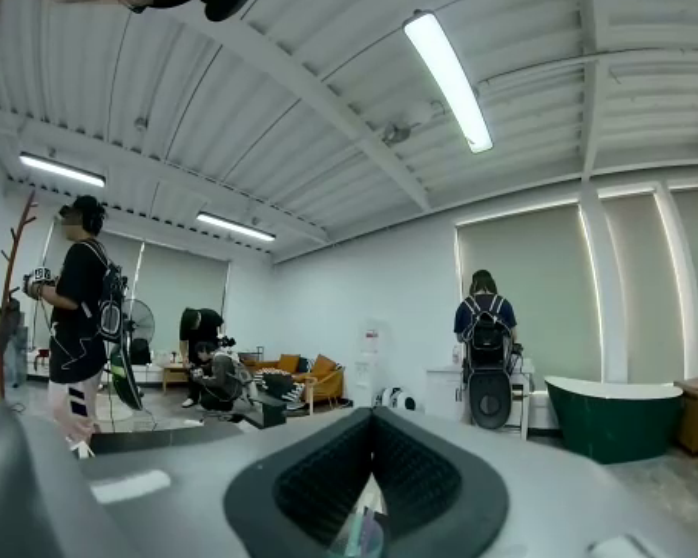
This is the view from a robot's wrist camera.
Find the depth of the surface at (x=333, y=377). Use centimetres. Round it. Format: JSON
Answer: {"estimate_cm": 323}
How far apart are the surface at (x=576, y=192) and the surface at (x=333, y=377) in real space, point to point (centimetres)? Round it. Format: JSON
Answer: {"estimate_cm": 404}
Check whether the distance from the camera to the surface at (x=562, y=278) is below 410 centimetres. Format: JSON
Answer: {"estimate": true}
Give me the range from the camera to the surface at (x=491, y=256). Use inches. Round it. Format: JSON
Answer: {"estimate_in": 100}
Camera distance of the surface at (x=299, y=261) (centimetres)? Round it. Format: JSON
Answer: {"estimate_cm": 475}
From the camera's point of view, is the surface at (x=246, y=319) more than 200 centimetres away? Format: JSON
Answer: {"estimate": true}
